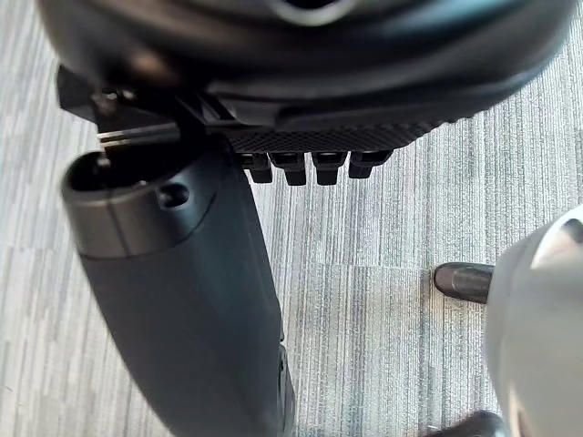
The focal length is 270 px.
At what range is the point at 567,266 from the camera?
4.43 inches

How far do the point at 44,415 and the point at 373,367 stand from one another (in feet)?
3.45

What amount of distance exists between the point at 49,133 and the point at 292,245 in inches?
42.42

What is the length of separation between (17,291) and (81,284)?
0.36 m

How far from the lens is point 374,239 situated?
0.59m

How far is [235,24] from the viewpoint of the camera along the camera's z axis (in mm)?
38

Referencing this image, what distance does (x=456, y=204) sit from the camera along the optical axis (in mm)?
554

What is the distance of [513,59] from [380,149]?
38 mm

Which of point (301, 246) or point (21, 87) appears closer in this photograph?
point (301, 246)

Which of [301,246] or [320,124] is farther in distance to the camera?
[301,246]

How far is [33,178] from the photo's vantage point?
102.5cm

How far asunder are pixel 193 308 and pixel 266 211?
0.63 m

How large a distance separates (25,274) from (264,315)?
132.7cm

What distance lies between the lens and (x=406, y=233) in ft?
1.88

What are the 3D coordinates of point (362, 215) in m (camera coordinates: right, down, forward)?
(0.139, -0.014, 0.601)

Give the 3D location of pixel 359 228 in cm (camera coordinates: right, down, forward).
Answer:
(13.3, 1.6, 59.9)

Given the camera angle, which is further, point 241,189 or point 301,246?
point 301,246

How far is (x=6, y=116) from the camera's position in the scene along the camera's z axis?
117.6cm

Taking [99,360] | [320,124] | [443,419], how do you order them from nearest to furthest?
[320,124] < [443,419] < [99,360]

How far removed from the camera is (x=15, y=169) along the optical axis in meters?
1.08

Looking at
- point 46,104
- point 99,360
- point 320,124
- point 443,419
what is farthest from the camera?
point 46,104

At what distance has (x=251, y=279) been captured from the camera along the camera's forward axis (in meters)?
0.06

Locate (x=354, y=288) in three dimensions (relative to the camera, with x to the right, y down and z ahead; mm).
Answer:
(120, 142, 586)
